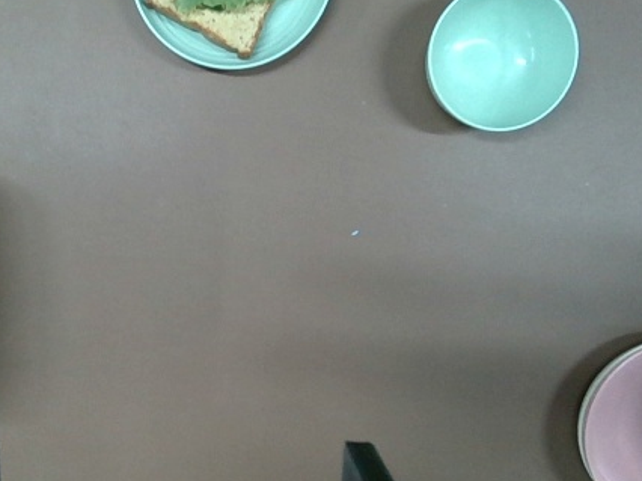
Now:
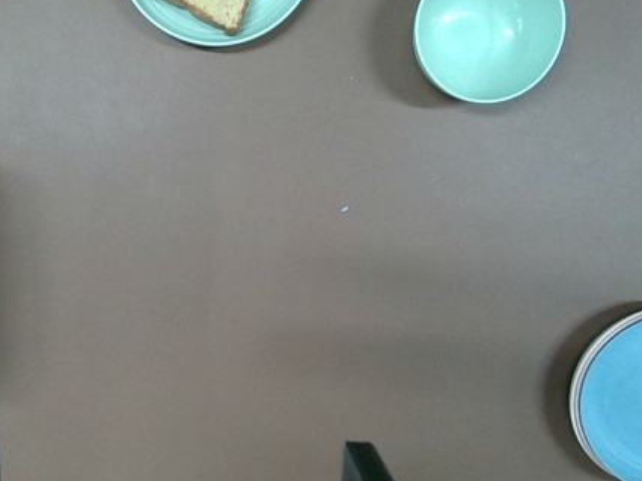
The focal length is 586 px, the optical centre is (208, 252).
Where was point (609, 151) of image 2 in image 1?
[620, 180]
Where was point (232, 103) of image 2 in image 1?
[244, 126]
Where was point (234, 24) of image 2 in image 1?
[247, 48]
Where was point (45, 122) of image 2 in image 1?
[57, 142]
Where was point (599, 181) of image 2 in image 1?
[609, 210]
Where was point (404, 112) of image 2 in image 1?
[415, 138]
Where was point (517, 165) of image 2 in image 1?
[528, 192]
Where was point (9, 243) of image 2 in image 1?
[18, 261]
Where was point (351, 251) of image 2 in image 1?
[361, 275]
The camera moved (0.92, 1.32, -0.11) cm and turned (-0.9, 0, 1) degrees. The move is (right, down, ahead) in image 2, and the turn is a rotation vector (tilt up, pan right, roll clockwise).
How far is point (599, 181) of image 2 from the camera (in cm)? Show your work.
Match in image 1: (609, 210)
Lens distortion: small
Corrected for the turn = (609, 210) rotated by (0.9, 0, -1) degrees = (609, 194)
Disparity in y = 194 - 181 = 13 px
Pixels from centre = 194 - 252 = -58 px
Depth = (focal length * move down - pixels from centre * move ahead) / disparity = (586 * 1.32 - (-58) * (-0.11)) / 13 = (773.52 - 6.38) / 13 = 767.14 / 13 = 59.0 cm
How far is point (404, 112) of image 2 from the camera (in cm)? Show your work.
Match in image 1: (415, 138)
Lens distortion: small
Corrected for the turn = (415, 138) rotated by (0.9, 0, -1) degrees = (414, 125)
Disparity in y = 125 - 112 = 13 px
Pixels from centre = 125 - 252 = -127 px
Depth = (focal length * move down - pixels from centre * move ahead) / disparity = (586 * 1.32 - (-127) * (-0.11)) / 13 = (773.52 - 13.97) / 13 = 759.55 / 13 = 58.4 cm
